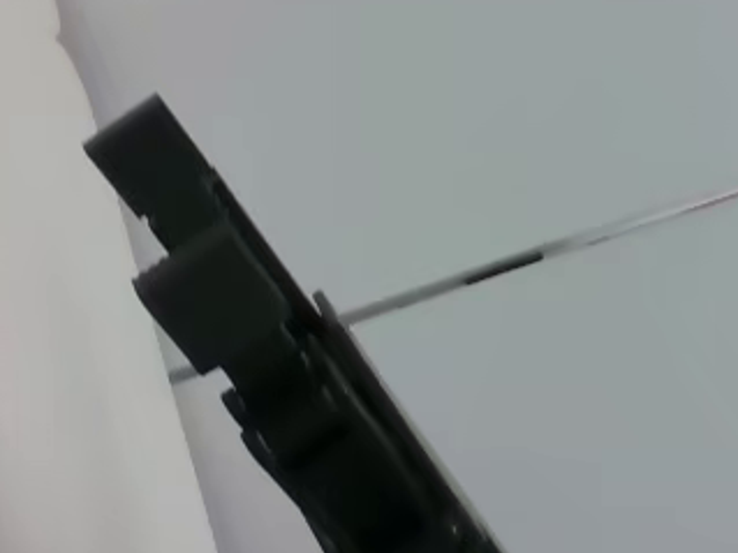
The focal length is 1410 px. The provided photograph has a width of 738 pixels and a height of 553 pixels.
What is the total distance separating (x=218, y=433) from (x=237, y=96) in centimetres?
16.1

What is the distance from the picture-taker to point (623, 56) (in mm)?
645

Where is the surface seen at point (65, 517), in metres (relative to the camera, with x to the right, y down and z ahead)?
(-0.101, 0.081, 0.479)

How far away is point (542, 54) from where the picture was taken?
0.652 metres

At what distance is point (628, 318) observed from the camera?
0.629 metres

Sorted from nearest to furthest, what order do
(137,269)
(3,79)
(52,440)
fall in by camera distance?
1. (52,440)
2. (3,79)
3. (137,269)

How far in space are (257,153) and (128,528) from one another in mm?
206

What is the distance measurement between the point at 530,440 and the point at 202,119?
21.9 cm

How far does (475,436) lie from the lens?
63.6 cm

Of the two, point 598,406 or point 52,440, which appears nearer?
point 52,440

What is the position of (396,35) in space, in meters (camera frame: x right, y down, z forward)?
(0.013, -0.114, 0.667)

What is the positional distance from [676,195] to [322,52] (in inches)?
7.11

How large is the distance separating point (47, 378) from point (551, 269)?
23.9 centimetres

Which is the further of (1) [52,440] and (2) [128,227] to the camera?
(2) [128,227]

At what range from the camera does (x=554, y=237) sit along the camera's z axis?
639 mm

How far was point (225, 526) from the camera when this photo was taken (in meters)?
0.654

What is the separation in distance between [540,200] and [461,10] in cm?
9.9

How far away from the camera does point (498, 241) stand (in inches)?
25.37

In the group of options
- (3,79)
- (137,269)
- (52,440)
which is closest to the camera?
(52,440)

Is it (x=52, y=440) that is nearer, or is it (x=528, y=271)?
(x=52, y=440)

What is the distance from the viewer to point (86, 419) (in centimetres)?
53.4

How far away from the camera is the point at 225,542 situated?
2.145 feet

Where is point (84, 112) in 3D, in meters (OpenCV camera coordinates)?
(-0.136, -0.079, 0.684)
